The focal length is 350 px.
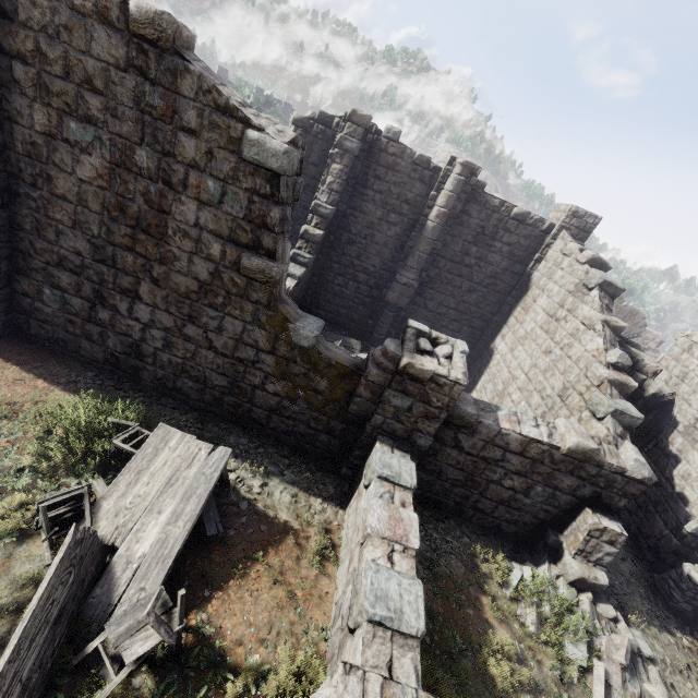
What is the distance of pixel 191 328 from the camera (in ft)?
23.9

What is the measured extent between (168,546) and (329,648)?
2.67 metres

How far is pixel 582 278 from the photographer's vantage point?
1106 centimetres

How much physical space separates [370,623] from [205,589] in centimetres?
249

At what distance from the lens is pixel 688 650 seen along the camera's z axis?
8.09 metres

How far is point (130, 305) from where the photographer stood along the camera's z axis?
284 inches

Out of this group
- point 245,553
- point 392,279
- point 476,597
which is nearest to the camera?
point 245,553

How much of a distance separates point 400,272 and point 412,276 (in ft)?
1.79

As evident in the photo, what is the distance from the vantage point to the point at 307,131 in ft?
44.9

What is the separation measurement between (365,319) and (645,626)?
1308 centimetres

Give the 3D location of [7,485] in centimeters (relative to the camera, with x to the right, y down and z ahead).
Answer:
(-508, 203, 518)

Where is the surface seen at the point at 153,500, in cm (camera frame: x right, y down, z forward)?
(-295, 227, 525)

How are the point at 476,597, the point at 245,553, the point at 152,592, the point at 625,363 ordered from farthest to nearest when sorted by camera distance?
the point at 625,363
the point at 476,597
the point at 245,553
the point at 152,592

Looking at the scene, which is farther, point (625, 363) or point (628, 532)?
point (628, 532)

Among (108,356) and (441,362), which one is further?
(108,356)

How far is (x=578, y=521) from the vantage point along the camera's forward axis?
775 centimetres

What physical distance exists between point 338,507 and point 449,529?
9.16 ft

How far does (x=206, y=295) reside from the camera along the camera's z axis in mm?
6898

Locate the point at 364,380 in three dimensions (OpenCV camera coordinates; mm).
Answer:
(320, 629, 7062)

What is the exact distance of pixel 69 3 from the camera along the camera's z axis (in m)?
5.17

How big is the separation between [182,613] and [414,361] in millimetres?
4922

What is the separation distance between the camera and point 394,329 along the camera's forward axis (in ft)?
53.7

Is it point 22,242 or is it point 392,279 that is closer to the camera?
point 22,242
